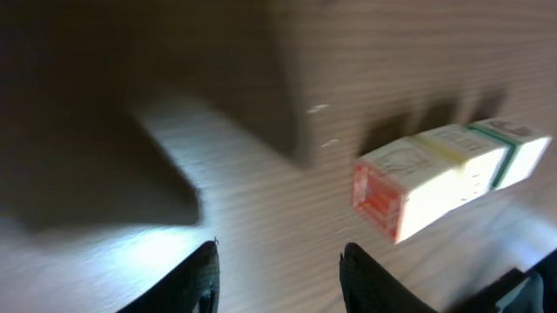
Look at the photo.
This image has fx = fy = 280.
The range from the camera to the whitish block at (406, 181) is 111 millimetres.
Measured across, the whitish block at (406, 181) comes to 46 millimetres.
